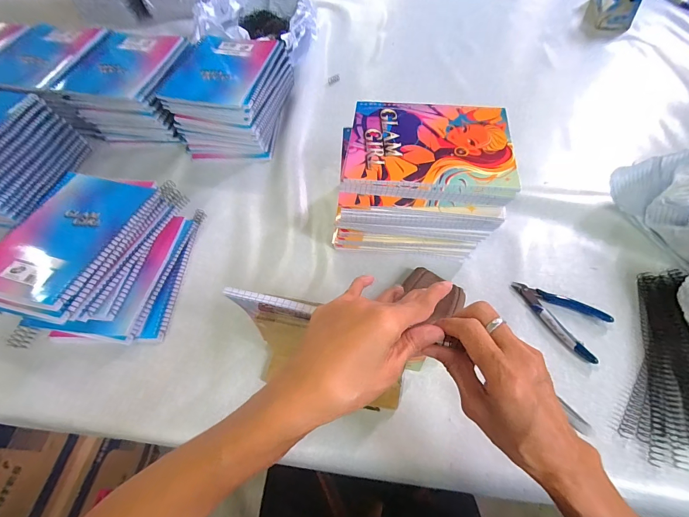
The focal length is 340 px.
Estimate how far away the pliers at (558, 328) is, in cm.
43.9
